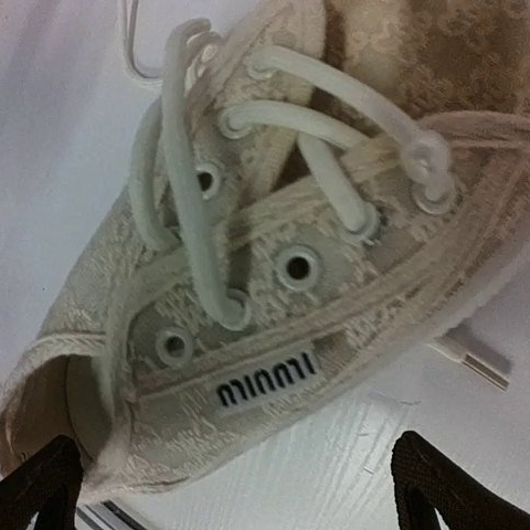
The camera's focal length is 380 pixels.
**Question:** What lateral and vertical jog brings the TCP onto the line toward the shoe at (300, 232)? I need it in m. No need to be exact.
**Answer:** Right: 0.01 m, up: 0.06 m.

